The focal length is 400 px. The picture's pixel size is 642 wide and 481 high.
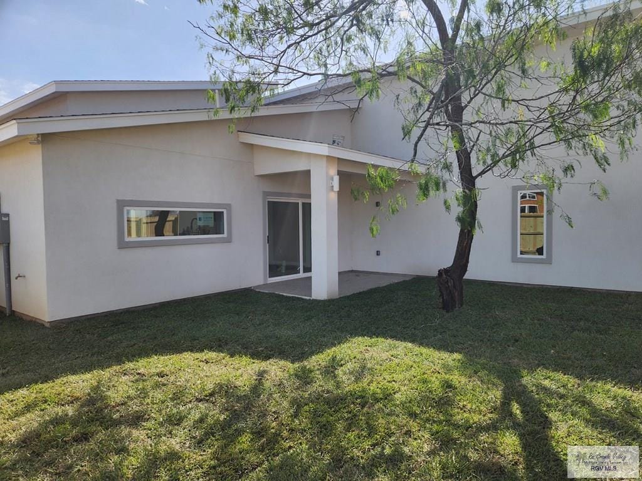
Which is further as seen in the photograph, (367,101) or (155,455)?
(367,101)

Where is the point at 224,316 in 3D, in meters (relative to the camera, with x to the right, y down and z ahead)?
(-1.68, 1.32, 6.93)

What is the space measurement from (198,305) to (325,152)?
3.83 metres

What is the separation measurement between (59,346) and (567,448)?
19.5 feet

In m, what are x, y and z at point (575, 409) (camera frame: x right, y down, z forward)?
(2.21, 1.46, 3.46)

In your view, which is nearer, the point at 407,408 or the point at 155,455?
the point at 155,455

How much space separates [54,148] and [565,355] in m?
7.82

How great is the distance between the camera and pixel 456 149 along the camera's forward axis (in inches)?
183

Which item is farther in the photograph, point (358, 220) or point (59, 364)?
point (358, 220)

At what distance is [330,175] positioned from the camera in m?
7.94

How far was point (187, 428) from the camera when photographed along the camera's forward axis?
129 inches

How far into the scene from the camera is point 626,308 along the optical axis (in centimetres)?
696

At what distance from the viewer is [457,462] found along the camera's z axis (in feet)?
9.27

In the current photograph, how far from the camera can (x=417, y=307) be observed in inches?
289

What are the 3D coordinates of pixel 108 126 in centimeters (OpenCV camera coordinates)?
(-346, -187, 652)

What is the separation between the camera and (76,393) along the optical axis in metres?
3.91

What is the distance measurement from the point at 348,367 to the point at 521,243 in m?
6.54

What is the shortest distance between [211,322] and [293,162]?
379 centimetres

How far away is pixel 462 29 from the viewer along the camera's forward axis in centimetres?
505

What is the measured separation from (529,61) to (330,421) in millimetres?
5213

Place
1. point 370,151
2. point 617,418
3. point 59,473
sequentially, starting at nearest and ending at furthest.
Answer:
point 59,473 → point 617,418 → point 370,151

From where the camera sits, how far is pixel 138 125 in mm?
6957

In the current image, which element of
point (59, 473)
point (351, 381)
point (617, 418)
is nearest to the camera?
point (59, 473)
